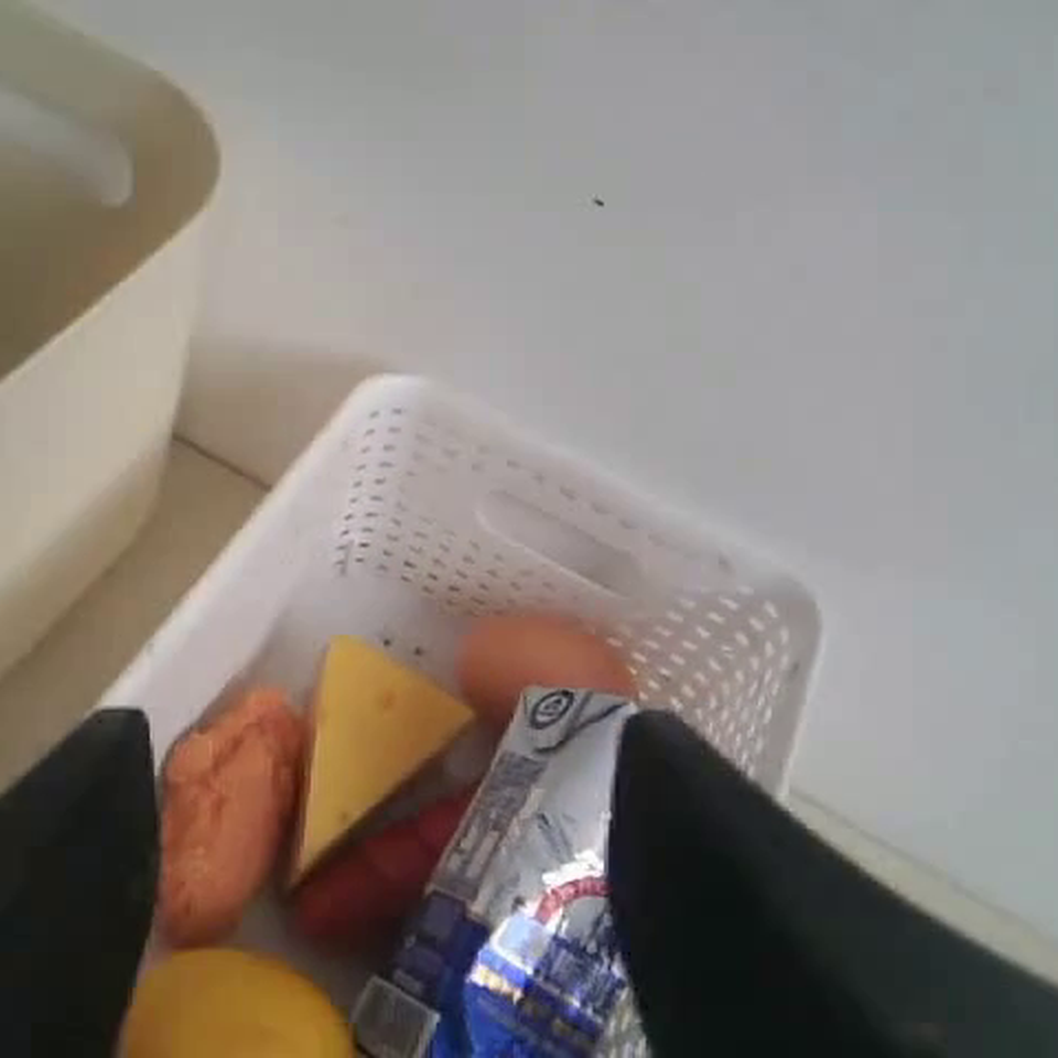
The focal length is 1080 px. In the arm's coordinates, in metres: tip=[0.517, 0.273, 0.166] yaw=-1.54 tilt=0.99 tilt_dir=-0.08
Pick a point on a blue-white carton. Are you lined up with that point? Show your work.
Blue-white carton: pixel (505, 904)
Going straight down, the gripper lands at: (253, 1032)
Gap right in the image ≈ 0.055 m
Gap up in the image ≈ 0.026 m
Image right, in the arm's axes = (cos(yaw), sin(yaw)) = (cos(-1.54), sin(-1.54)) = (0.031, -1.000)
Image up, in the arm's axes = (-sin(yaw), cos(yaw)) = (1.000, 0.031)
Move = gap right * image right + gap up * image up = 0.055 * (0.031, -1.000) + 0.026 * (1.000, 0.031) = (0.028, -0.054) m
Target = tip + move = (0.517, 0.273) + (0.028, -0.054) = (0.545, 0.219) m
Length of the move = sqrt(0.028^2 + (-0.054)^2) = 0.061 m
Lined up (within 0.02 m)? 0.061 >= 0.02, so no
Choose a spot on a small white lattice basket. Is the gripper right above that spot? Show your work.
Small white lattice basket: pixel (406, 474)
Going straight down, the gripper lands at: (253, 1032)
Gap right in the image ≈ 0.036 m
Gap up in the image ≈ 0.159 m
Image right, in the arm's axes = (cos(yaw), sin(yaw)) = (cos(-1.54), sin(-1.54)) = (0.031, -1.000)
Image up, in the arm's axes = (-sin(yaw), cos(yaw)) = (1.000, 0.031)
Move = gap right * image right + gap up * image up = 0.036 * (0.031, -1.000) + 0.159 * (1.000, 0.031) = (0.160, -0.031) m
Target = tip + move = (0.517, 0.273) + (0.160, -0.031) = (0.677, 0.242) m
Length of the move = sqrt(0.160^2 + (-0.031)^2) = 0.163 m
Lined up (within 0.02 m)? 0.163 >= 0.02, so no
